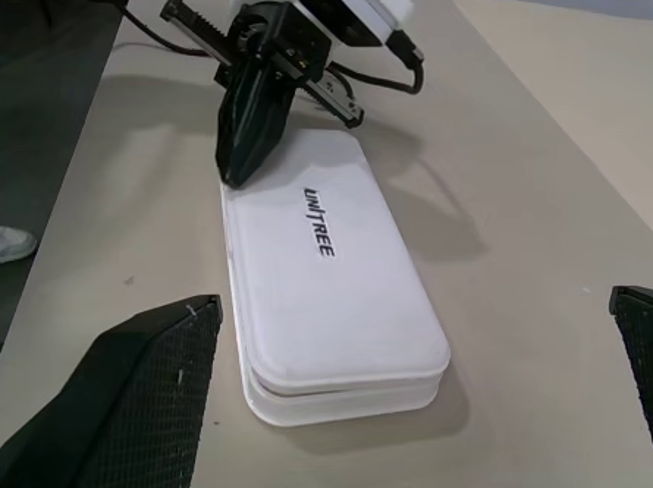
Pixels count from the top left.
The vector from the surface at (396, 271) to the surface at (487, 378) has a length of 0.069 metres.
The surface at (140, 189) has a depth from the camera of 0.355 metres.
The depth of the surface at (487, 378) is 0.275 metres.
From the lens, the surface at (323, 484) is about 0.222 metres away.
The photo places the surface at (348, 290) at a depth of 0.268 metres.
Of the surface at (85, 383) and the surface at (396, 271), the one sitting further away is the surface at (396, 271).
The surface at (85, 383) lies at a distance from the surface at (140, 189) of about 0.304 metres.
